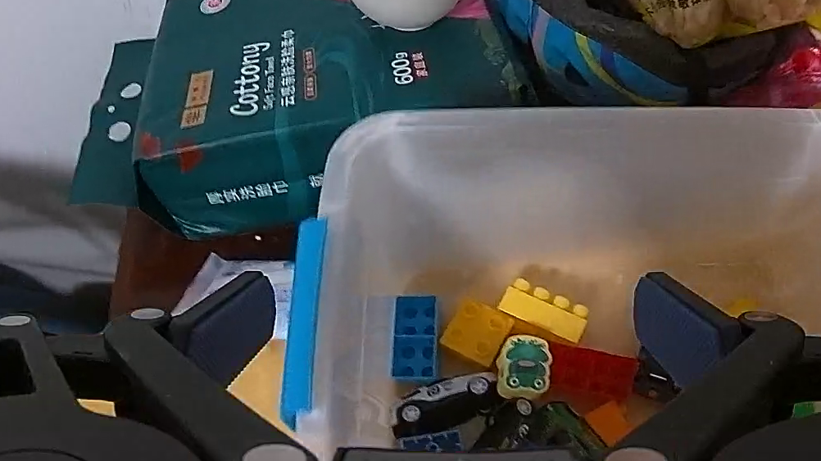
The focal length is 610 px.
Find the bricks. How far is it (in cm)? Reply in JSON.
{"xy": [540, 306], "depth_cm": 33.3}
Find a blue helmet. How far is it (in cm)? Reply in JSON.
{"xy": [584, 60], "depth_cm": 39.5}
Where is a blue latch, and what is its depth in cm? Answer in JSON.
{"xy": [301, 322], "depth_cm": 21.1}
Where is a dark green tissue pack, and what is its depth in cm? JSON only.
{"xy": [289, 84], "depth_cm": 39.9}
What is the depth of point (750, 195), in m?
0.304
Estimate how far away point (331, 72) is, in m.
0.402
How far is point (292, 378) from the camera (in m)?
0.199
